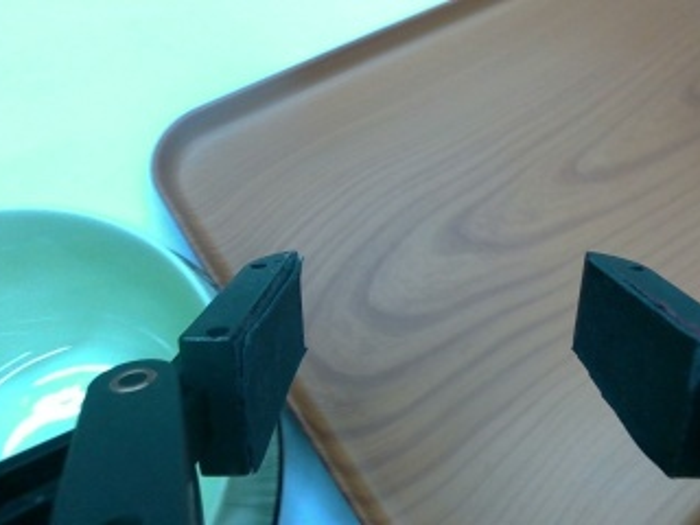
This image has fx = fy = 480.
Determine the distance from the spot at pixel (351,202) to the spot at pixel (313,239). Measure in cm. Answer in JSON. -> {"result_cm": 2.5}
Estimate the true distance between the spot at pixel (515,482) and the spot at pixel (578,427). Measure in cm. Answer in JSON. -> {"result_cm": 3.4}
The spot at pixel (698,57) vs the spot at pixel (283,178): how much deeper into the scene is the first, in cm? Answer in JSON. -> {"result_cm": 3.9}
